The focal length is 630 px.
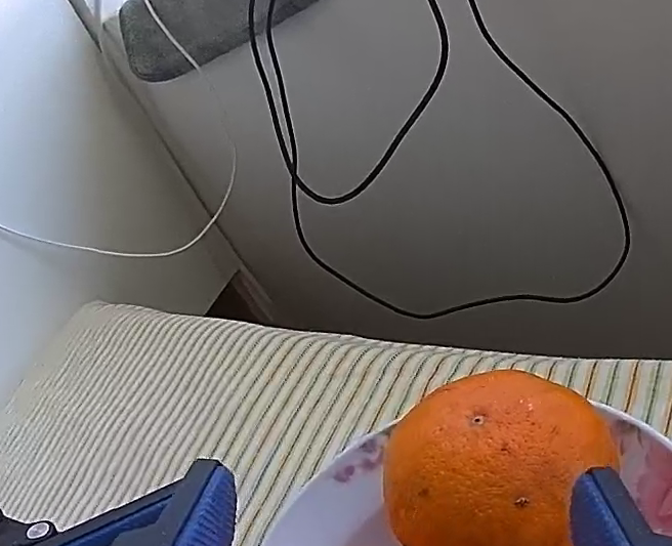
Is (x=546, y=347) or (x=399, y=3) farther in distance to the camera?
(x=546, y=347)

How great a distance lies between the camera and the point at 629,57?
0.34 meters

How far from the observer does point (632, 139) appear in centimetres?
37.5

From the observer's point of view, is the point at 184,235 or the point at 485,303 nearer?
the point at 485,303

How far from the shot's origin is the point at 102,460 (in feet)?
1.22

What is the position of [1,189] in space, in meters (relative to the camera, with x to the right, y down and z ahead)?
(-0.296, -0.077, 0.500)

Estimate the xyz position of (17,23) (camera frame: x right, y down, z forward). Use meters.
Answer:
(-0.296, -0.232, 0.497)

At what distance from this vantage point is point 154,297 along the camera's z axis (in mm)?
633

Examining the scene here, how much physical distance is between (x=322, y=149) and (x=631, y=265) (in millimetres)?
265

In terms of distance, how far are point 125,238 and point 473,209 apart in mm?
338

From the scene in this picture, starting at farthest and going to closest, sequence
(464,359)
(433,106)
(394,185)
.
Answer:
(394,185) → (433,106) → (464,359)

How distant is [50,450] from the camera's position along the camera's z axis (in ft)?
1.34

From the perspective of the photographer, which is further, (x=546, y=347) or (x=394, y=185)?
(x=546, y=347)

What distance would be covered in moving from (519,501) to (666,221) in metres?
0.32

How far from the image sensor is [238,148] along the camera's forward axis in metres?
0.57

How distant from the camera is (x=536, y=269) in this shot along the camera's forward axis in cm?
50.0

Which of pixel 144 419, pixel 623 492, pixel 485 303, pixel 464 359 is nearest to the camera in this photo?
pixel 623 492

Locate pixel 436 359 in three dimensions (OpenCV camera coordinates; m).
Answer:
(0.050, 0.043, 0.311)

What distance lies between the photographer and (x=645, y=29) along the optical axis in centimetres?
31.6

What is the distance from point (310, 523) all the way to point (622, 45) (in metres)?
0.31

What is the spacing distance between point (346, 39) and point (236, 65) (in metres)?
0.11

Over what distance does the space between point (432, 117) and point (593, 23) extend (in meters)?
0.14

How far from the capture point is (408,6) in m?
0.38
